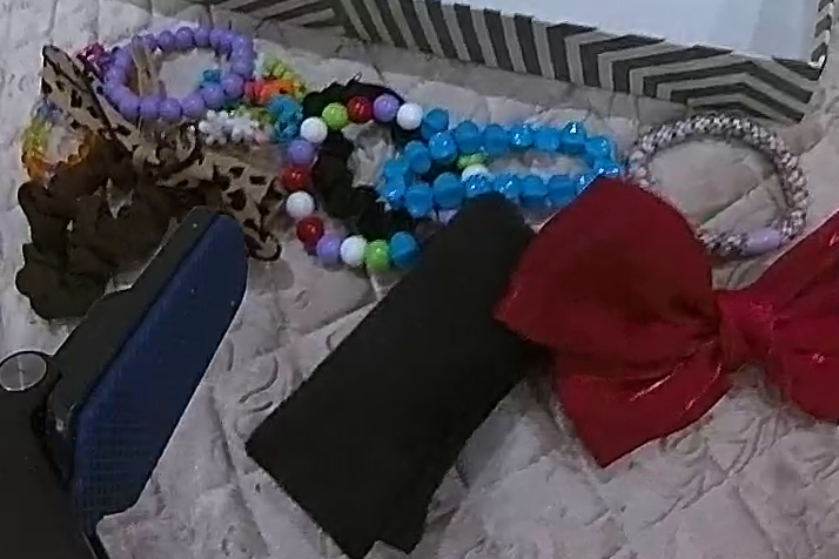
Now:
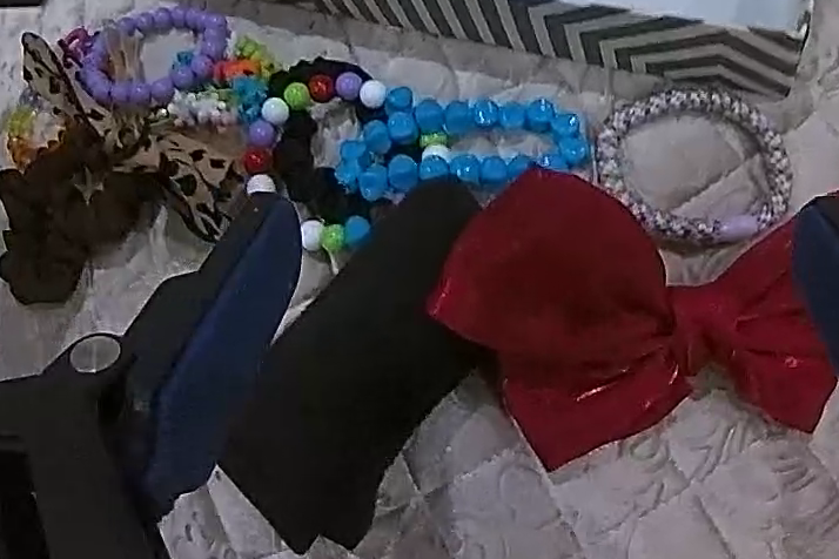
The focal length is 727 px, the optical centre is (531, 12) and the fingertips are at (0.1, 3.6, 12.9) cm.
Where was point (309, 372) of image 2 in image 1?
[372, 378]
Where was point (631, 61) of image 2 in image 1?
[657, 89]
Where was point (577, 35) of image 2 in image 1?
[609, 64]
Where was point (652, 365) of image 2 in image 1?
[695, 365]
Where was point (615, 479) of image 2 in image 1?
[659, 474]
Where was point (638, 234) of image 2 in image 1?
[691, 242]
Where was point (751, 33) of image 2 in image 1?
[774, 62]
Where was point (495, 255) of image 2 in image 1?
[559, 263]
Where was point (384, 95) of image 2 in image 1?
[422, 117]
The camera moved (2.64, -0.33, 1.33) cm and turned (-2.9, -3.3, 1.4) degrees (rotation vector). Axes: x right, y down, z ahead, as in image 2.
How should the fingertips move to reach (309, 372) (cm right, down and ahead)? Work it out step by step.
Match in image 1: (372, 378)
Lens distortion: too large to triangulate
Estimated depth ≈ 15.7 cm
Right of the camera ≈ -5.5 cm
Down from the camera ≈ 8.8 cm
Offset = (right, down, depth) - fingertips = (-5.5, 8.8, 15.7) - (0.1, 3.6, 12.9) = (-5.6, 5.2, 2.8) cm
Between the fingers? no
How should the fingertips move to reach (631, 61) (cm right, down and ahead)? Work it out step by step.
Match in image 1: (657, 89)
Lens distortion: small
Corrected for the turn = (657, 89) rotated by (2.9, 3.3, -1.4) degrees = (701, 49)
Parallax in x = 701 - 631 = 70 px
Pixels from centre = 701 - 531 = 170 px
Depth = (focal length × move right - pixels from centre × move ahead) / parallax = (727 × 2.64 - 170 × 1.33) / 70 = (1919.28 - 226.1) / 70 = 1693.18 / 70 = 24.2 cm
Right of the camera = (x - centre x) × depth / focal length = (631 - 531) × 24.2 / 727 = 3.3 cm
Down from the camera = (y - centre y) × depth / focal length = (61 - 12) × 24.2 / 727 = 1.6 cm
Offset = (right, down, depth) - fingertips = (3.3, 1.6, 24.2) - (0.1, 3.6, 12.9) = (3.2, -2.0, 11.3) cm
Between the fingers? no
